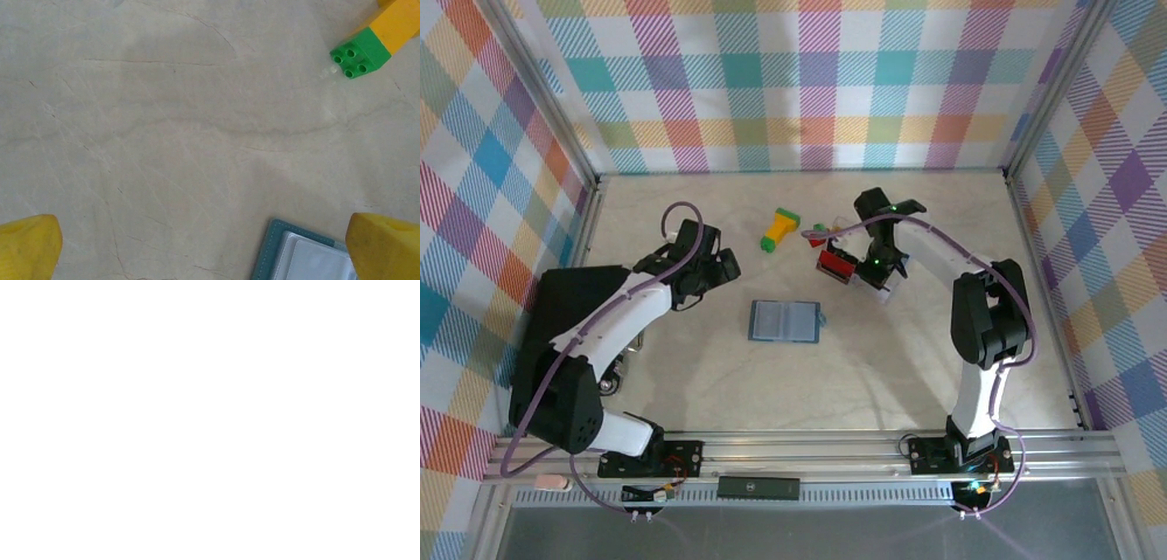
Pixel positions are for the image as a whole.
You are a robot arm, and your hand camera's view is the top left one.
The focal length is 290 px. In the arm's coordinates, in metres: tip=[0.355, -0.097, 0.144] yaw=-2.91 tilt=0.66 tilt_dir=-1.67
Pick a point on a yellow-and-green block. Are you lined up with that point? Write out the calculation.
Yellow-and-green block: pixel (386, 20)
Spot straight below the gripper: (162, 196)
Gap right in the image ≈ 0.179 m
Gap up in the image ≈ 0.139 m
Image right, in the arm's axes = (cos(yaw), sin(yaw)) = (cos(-2.91), sin(-2.91)) = (-0.973, -0.230)
Image up, in the arm's axes = (-sin(yaw), cos(yaw)) = (0.230, -0.973)
Move = gap right * image right + gap up * image up = 0.179 * (-0.973, -0.230) + 0.139 * (0.230, -0.973) = (-0.142, -0.176) m
Target = tip + move = (0.355, -0.097) + (-0.142, -0.176) = (0.213, -0.273) m
Distance to move = sqrt((-0.142)^2 + (-0.176)^2) = 0.226 m
Lined up (within 0.02 m)? 0.226 >= 0.02, so no
